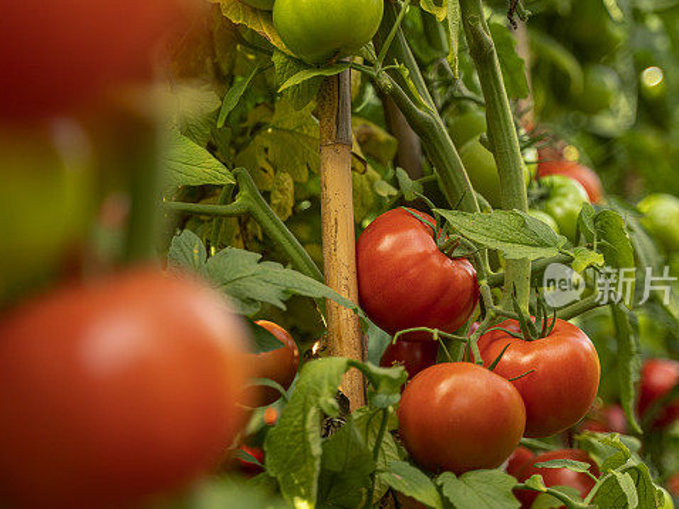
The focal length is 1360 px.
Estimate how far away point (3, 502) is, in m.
0.38
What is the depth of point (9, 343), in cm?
37.6
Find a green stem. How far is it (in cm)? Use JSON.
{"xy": [497, 124], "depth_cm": 92.1}
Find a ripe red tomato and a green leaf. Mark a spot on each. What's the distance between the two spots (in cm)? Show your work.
Ripe red tomato: pixel (101, 397), depth ~ 37.5 cm
Green leaf: pixel (246, 275), depth ~ 67.9 cm
Offset across the image ~ 4.7 cm
Depth offset = 67.9 - 37.5 = 30.4 cm
Distance = sqrt(offset across the image**2 + depth offset**2) = sqrt(4.7**2 + 30.4**2) = 30.8 cm
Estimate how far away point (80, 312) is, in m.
0.38
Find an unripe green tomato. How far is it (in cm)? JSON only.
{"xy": [328, 12], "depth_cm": 78.8}
